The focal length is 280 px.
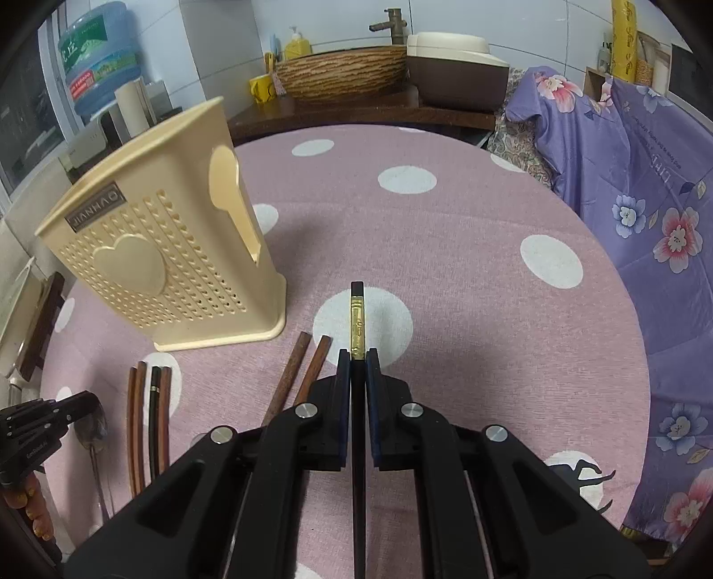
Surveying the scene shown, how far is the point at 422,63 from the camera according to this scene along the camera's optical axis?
16.45 inches

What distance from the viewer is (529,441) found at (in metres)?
0.13

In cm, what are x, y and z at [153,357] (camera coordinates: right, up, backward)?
(-18.5, -6.4, -19.3)

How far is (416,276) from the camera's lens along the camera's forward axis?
217 mm

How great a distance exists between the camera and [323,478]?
0.13 meters

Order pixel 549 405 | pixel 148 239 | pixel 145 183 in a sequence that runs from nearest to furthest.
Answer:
pixel 145 183, pixel 148 239, pixel 549 405

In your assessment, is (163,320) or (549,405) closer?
(549,405)

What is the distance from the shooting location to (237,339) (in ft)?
0.63

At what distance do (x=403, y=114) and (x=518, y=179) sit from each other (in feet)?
1.17

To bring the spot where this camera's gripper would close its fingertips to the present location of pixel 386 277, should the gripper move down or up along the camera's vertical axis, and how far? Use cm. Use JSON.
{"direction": "up", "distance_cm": 4.5}

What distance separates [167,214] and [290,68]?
0.67 meters

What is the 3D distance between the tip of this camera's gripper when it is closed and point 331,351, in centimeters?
6.0

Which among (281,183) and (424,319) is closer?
(424,319)

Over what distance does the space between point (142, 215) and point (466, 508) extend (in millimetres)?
156

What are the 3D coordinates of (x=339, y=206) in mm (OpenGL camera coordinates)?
(-19, 88, -287)

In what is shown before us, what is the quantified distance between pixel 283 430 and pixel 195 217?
98 mm

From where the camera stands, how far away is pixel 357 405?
4.64 inches

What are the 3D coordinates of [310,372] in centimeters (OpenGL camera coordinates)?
(-3.0, -5.5, -17.0)

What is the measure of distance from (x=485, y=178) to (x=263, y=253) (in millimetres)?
280

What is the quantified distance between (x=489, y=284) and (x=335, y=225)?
0.15 m

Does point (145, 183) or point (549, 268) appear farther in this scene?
point (549, 268)

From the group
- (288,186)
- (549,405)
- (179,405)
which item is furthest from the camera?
(288,186)

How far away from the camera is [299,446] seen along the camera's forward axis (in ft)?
0.21

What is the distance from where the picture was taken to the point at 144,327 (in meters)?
0.17

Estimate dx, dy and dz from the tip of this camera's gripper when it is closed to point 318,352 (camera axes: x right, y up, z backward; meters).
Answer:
(-0.027, -0.007, -0.050)

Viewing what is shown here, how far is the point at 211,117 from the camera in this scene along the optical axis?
0.10 metres

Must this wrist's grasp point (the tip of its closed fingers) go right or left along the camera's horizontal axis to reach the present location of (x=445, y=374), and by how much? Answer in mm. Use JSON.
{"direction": "right", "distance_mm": 56}
